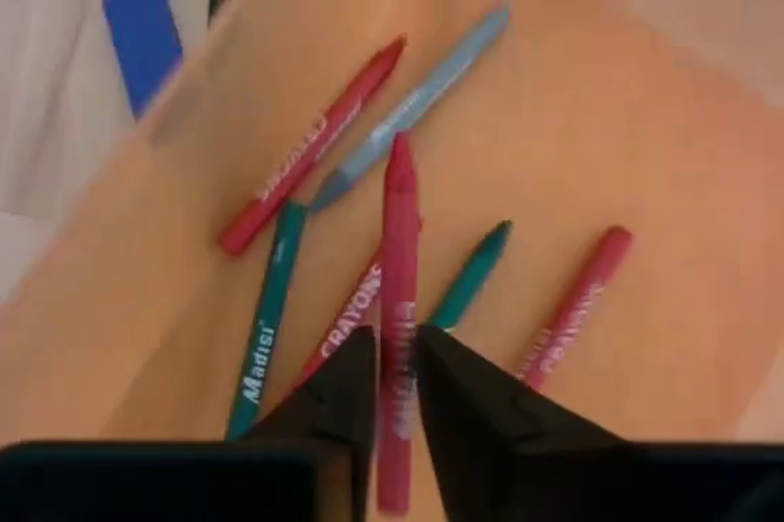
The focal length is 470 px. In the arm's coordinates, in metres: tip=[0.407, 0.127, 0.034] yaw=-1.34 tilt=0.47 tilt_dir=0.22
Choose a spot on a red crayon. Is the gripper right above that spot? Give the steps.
Red crayon: pixel (398, 261)
Spot straight below the gripper: (392, 342)
Gap right in the picture ≈ 0.000 m
Gap up in the picture ≈ 0.017 m
Picture right, in the arm's axes = (cos(yaw), sin(yaw)) = (cos(-1.34), sin(-1.34)) = (0.229, -0.973)
Picture up, in the arm's axes = (-sin(yaw), cos(yaw)) = (0.973, 0.229)
Move = gap right × picture right + gap up × picture up = 0.000 × (0.229, -0.973) + 0.017 × (0.973, 0.229) = (0.017, 0.004) m
Goal = tip + move = (0.407, 0.127) + (0.017, 0.004) = (0.424, 0.131) m
Distance to move = √(0.017² + 0.004²) = 0.017 m
Lined up (within 0.02 m)? 0.017 < 0.02, so yes
